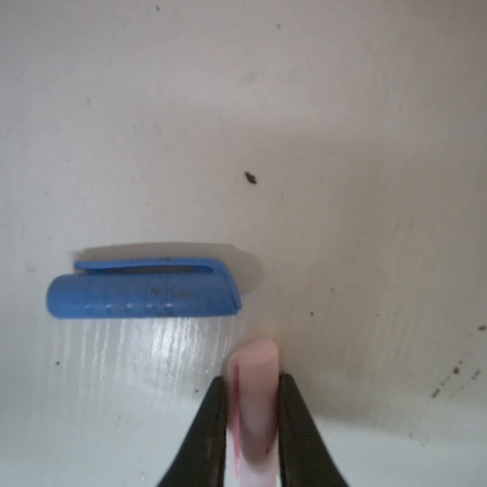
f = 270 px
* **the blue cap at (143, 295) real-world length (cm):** 5.6
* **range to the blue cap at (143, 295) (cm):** 8.2
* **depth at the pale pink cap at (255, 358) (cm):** 9.2
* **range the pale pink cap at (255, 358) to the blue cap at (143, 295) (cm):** 4.2
